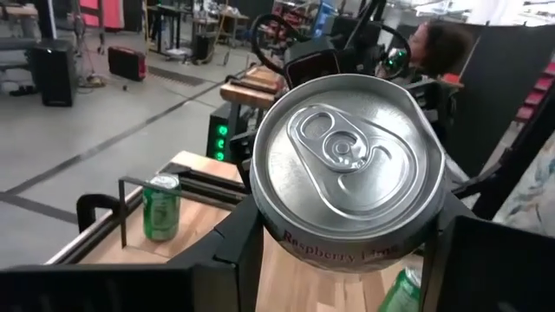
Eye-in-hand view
The camera is separated from the spot at pixel 161,142 by 2.6 m.
The spot at pixel 43,19 has a depth from the camera of 3.1 m.
The spot at pixel 181,148 appears at a camera distance of 2.6 m.
Seen from the camera, the spot at pixel 99,19 lies at a depth of 4.6 m.
Out of the spot at pixel 316,169 and the spot at pixel 107,74, closest to the camera is the spot at pixel 316,169.
